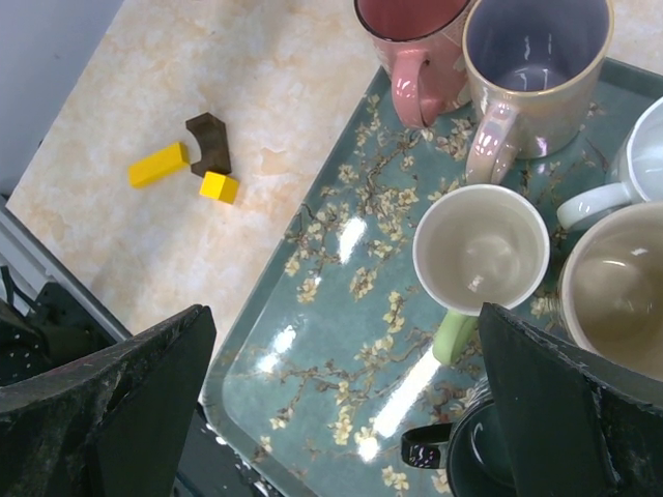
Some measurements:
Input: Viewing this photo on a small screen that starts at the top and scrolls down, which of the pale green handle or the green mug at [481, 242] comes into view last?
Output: The pale green handle
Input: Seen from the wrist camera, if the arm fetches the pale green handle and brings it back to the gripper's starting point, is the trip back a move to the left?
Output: Yes
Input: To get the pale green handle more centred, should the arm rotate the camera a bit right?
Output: Yes
